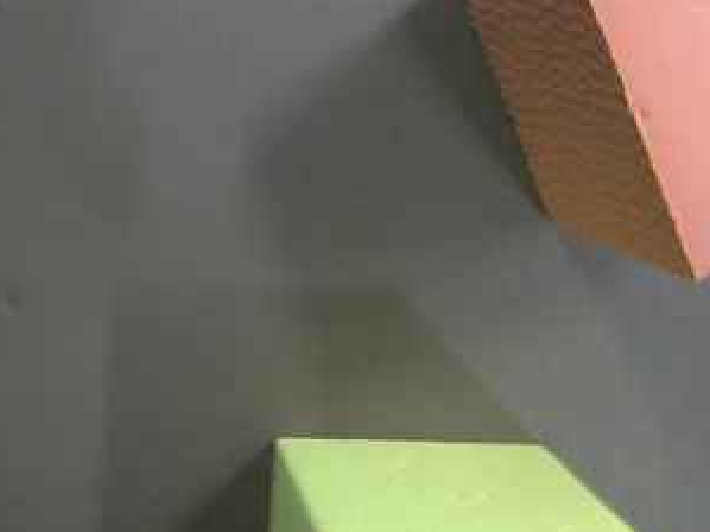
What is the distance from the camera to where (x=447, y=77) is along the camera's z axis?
23.7cm

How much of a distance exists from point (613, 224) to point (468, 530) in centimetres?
6.1

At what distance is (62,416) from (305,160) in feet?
0.245

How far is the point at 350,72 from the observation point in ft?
0.762

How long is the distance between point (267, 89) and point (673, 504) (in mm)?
134

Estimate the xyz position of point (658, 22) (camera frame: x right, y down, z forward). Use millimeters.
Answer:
(48, -39, 181)

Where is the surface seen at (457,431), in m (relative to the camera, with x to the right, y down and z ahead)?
(0.022, 0.036, 0.254)

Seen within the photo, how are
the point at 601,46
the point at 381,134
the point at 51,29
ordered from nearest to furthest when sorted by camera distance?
the point at 601,46 → the point at 51,29 → the point at 381,134

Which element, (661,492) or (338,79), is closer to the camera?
(338,79)

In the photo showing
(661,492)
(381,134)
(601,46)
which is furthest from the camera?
(661,492)

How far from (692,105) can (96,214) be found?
0.116 metres

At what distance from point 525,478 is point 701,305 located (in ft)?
0.210

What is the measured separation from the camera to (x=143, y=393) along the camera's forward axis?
23.6cm

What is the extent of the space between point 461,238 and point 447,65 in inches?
1.49

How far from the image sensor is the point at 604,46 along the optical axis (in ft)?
0.596

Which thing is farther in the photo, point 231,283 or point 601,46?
point 231,283

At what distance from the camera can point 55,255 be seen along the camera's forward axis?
226mm

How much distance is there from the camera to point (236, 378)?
0.787 ft

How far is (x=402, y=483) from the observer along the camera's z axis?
8.74 inches

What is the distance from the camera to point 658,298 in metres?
0.259

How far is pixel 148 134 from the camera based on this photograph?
225 mm

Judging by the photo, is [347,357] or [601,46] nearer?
[601,46]

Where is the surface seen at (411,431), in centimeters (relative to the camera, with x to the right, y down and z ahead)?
(1.2, 3.6, 25.2)
